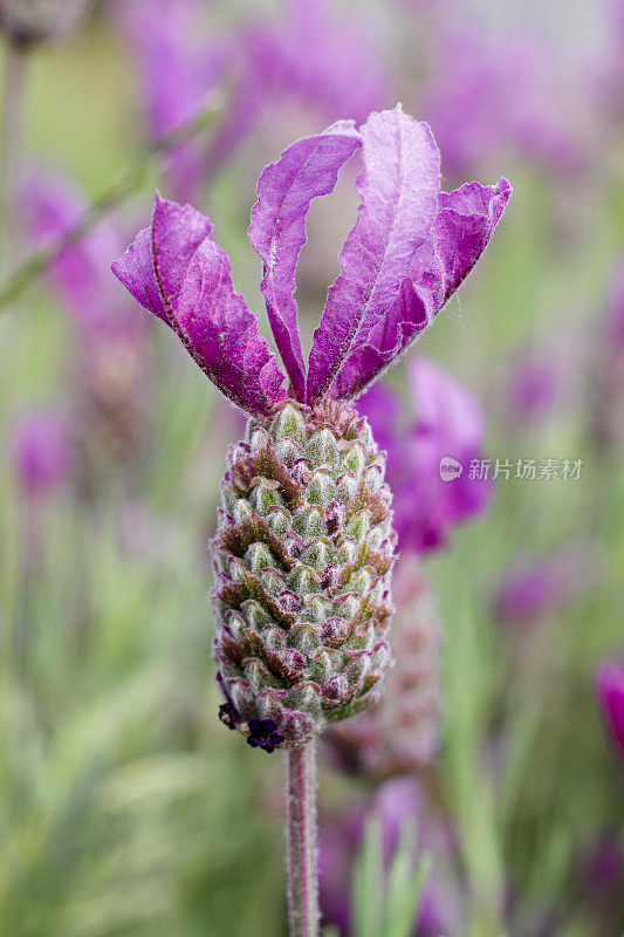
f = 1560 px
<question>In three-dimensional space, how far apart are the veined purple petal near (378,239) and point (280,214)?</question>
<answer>8 millimeters</answer>
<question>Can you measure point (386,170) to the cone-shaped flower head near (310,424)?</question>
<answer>20 millimeters</answer>
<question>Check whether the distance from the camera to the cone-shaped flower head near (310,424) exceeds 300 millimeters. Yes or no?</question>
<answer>no</answer>
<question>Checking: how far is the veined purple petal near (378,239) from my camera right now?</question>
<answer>119 millimeters</answer>
